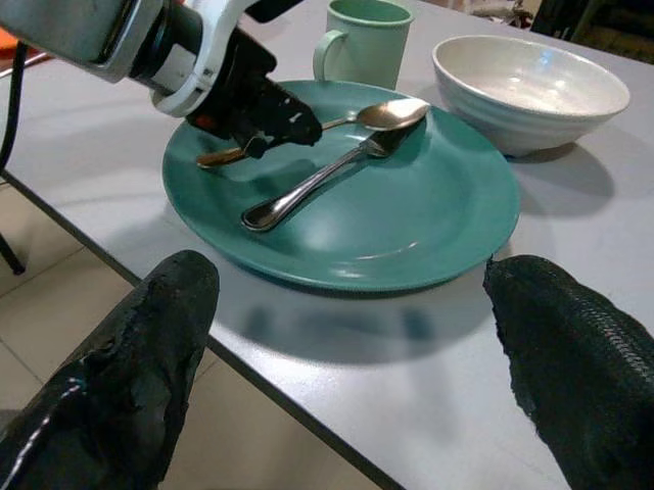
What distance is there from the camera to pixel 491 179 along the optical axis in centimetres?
27.7

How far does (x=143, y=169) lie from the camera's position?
0.296 m

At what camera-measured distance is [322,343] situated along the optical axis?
0.208 meters

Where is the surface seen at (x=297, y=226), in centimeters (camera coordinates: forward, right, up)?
(26.0, -1.8, 0.9)

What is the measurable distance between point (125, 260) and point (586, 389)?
0.762 ft

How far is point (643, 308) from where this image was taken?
0.780 feet

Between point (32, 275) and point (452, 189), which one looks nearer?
point (452, 189)

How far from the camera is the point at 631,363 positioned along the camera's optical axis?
60 millimetres

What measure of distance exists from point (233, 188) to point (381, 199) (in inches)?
3.93

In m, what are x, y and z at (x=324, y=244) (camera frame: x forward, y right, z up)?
(0.250, -0.001, -0.002)

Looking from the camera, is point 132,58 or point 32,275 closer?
point 132,58

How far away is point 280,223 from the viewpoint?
10.18 inches

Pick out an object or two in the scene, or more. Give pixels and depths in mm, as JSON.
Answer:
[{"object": "plate", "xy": [409, 226], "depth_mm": 267}, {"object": "bowl", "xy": [531, 91], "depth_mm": 383}, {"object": "fork", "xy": [312, 186], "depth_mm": 275}, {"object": "mug", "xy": [368, 39], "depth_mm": 345}, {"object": "spoon", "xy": [378, 114], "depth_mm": 328}]

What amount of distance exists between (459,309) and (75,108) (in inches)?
13.57

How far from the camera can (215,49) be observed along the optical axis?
0.656 ft

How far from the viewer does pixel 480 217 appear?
9.92 inches

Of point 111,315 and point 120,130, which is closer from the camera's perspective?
point 111,315

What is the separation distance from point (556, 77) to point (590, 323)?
0.383 metres
